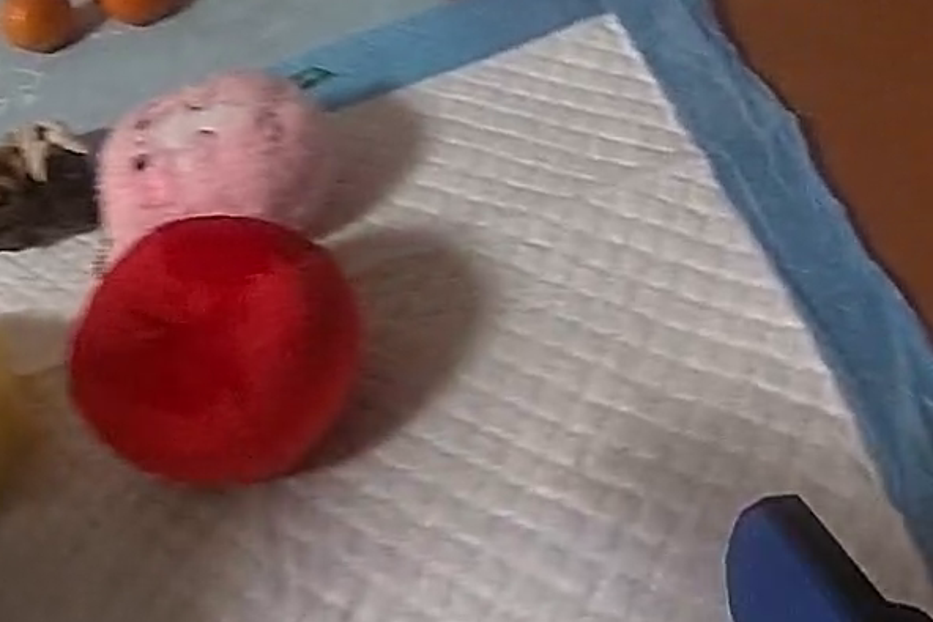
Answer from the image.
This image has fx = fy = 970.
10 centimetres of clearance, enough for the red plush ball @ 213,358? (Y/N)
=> Y
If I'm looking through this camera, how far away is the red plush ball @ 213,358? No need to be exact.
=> 21 centimetres
